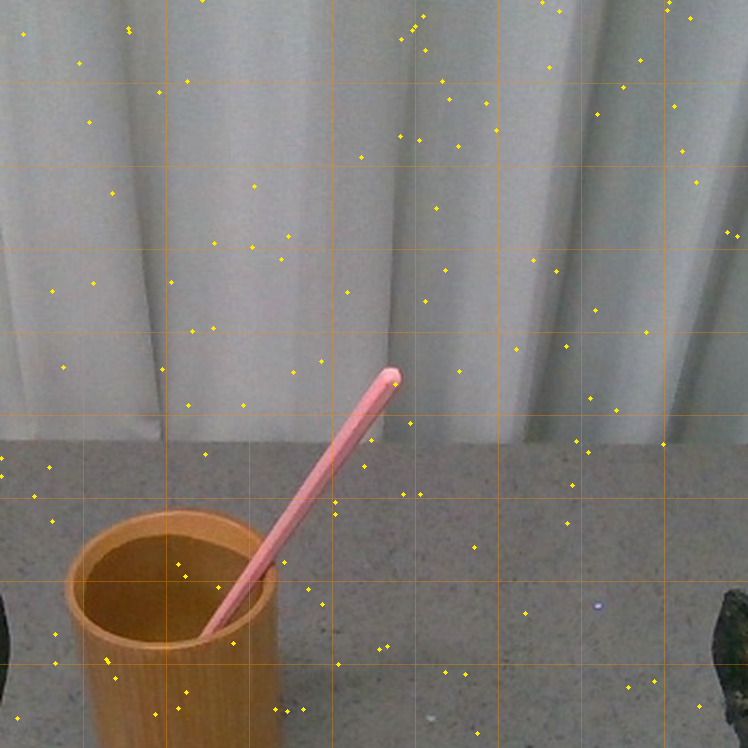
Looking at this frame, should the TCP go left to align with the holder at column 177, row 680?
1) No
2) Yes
2
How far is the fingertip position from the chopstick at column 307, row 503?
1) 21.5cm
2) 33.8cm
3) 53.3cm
1
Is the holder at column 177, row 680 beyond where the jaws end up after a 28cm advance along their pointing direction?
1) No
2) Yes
1
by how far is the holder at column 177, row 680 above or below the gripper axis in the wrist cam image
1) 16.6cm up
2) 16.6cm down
2
